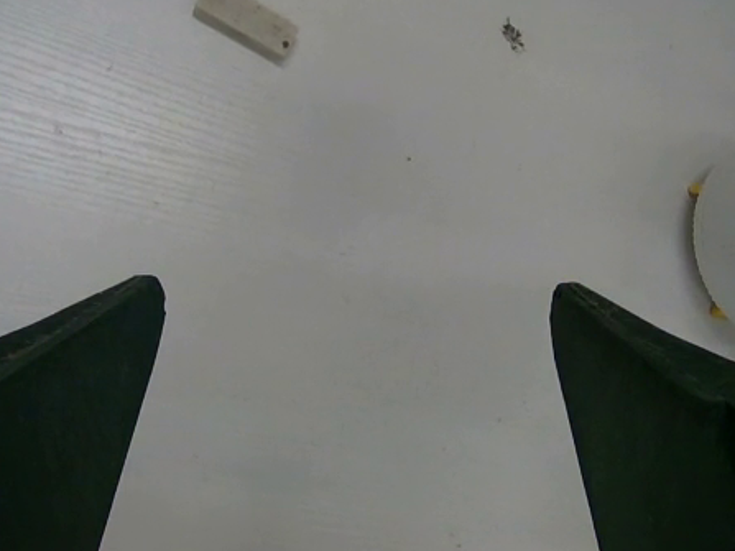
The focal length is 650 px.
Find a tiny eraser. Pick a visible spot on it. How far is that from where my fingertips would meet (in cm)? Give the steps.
Where the fingertips would meet: at (352, 292), depth ≈ 14.9 cm
Tiny eraser: at (224, 7), depth ≈ 34.3 cm
Forward = object depth − fingertip depth = 34.3 − 14.9 = 19.4 cm
Right of the fingertips ≈ -7.6 cm
Down from the fingertips ≈ -13.0 cm
Distance = √(forward² + right² + down²) = √(19.4² + (-7.6)² + (-13.0)²) = 24.6 cm
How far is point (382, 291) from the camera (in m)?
0.36
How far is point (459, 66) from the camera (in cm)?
40.6
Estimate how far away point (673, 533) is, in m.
0.09
